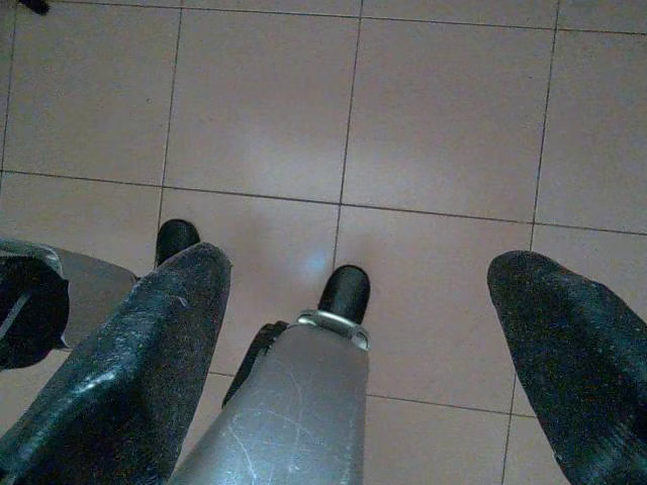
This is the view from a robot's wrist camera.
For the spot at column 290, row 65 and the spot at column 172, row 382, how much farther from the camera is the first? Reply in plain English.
0.596 m farther.
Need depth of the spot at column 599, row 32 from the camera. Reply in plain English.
Estimated at 0.626 m.
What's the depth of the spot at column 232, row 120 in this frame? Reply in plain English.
Roughly 0.672 m from the viewpoint.
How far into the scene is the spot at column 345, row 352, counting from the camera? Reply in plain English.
0.236 m from the camera.
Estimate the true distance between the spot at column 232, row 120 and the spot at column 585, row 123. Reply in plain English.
They're about 0.563 m apart.
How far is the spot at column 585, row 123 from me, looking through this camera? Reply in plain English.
About 0.630 m.
